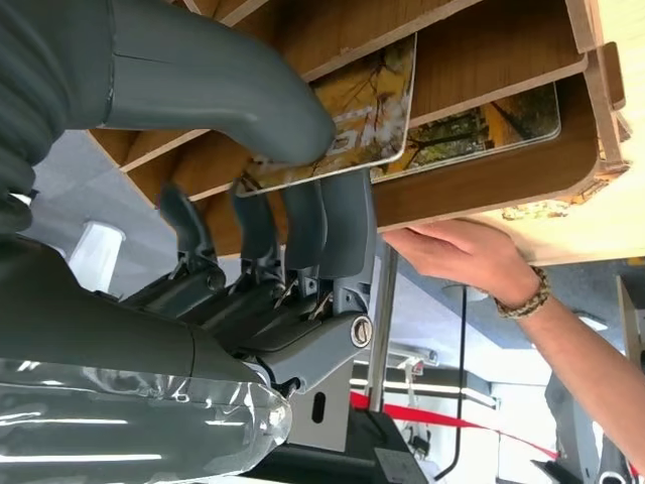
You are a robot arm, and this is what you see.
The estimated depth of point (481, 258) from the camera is 41 cm.
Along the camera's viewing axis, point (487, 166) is 12 cm out.
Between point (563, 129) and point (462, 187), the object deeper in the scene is point (462, 187).
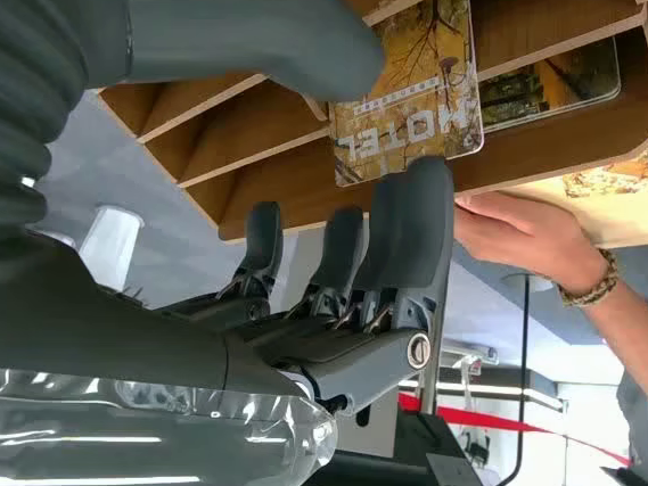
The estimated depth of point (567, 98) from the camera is 11 cm.
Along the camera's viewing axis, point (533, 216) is 41 cm out.
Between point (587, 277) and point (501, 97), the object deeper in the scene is point (587, 277).
